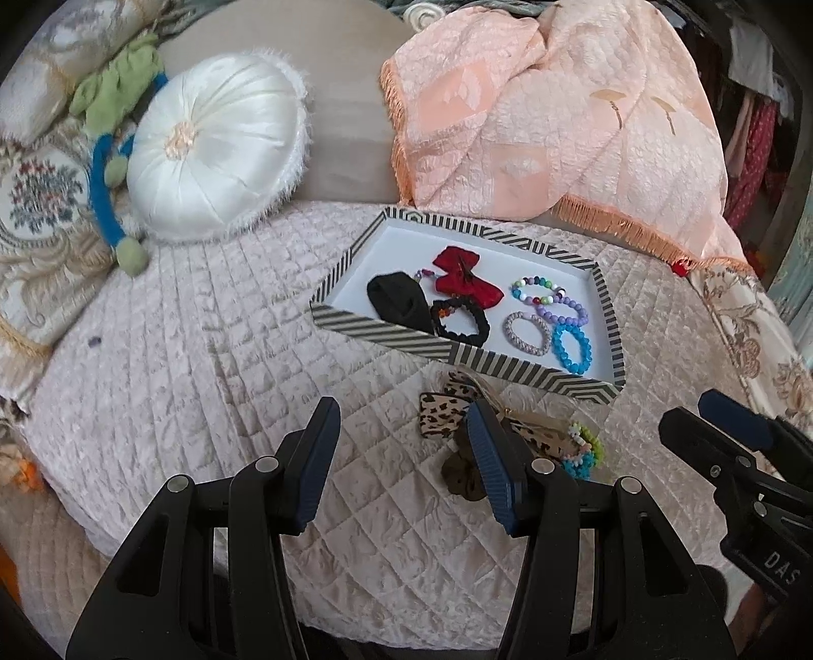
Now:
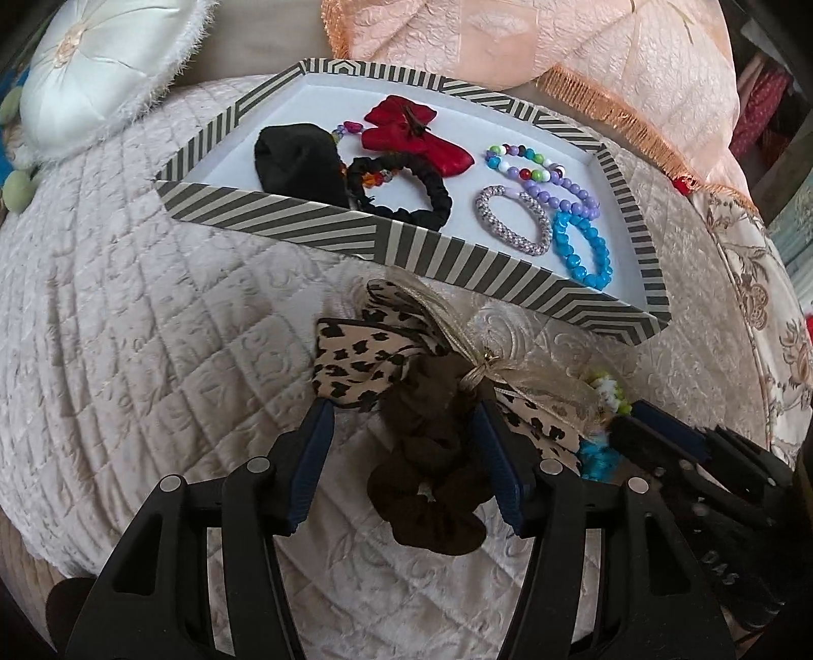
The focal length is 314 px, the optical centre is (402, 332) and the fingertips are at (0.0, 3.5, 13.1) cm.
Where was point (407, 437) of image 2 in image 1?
[467, 446]
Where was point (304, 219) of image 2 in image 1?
[408, 339]
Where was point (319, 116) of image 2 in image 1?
[402, 258]
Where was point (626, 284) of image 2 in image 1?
[602, 365]
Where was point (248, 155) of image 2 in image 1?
[361, 287]
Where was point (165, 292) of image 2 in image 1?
[321, 371]
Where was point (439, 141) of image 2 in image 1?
[482, 283]
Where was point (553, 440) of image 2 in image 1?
[544, 452]
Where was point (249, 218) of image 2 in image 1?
[374, 334]
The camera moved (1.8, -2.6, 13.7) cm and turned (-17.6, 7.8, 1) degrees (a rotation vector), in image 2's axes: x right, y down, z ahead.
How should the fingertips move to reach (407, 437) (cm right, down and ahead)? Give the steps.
Same point in image 1: (467, 446)
Lens distortion: too large to triangulate
Depth ~ 11.4 cm
Right of the camera ~ 0.2 cm
Down from the camera ~ 4.0 cm
Offset = (right, down, depth) - fingertips = (0.2, 4.0, 11.4) - (0.0, 3.5, 13.1) = (0.2, 0.5, -1.7) cm
Is that point where the fingertips would close? yes
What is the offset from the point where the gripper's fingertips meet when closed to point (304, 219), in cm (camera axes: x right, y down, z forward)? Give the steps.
Same point in image 1: (408, 339)
Lens distortion: too large to triangulate
Depth ~ 14.1 cm
Right of the camera ~ -4.8 cm
Down from the camera ~ -5.6 cm
Offset = (right, down, depth) - fingertips = (-4.8, -5.6, 14.1) - (0.0, 3.5, 13.1) = (-4.8, -9.1, 1.0) cm
Is that point where the fingertips would close? no
